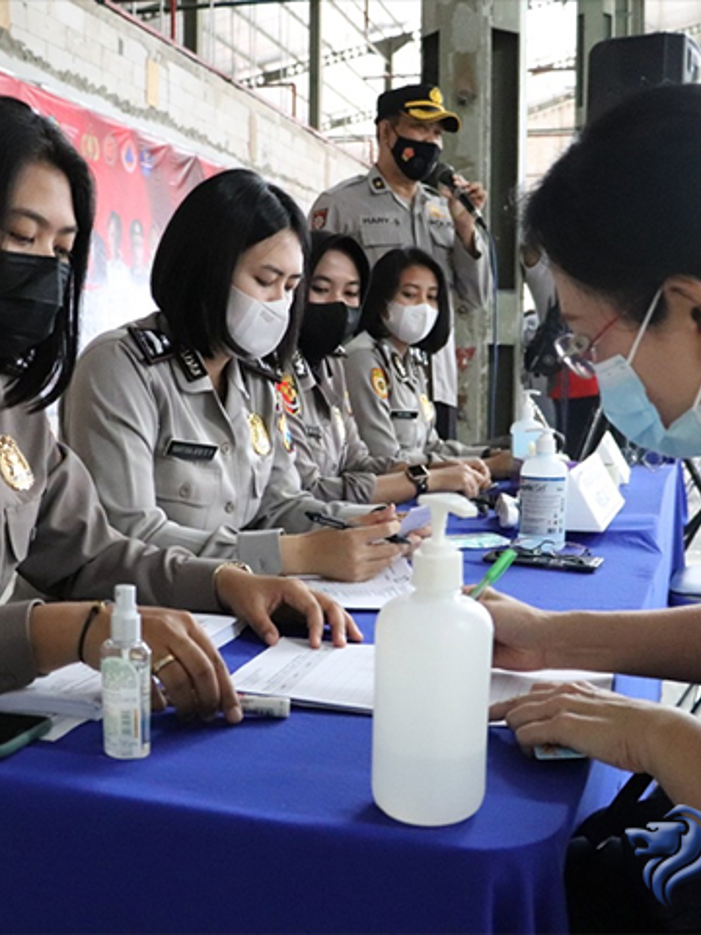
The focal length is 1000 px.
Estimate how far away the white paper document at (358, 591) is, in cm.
136.6
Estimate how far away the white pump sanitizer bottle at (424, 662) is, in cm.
67.3
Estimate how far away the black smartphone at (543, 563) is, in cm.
152.9
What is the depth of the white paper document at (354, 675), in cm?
100.5
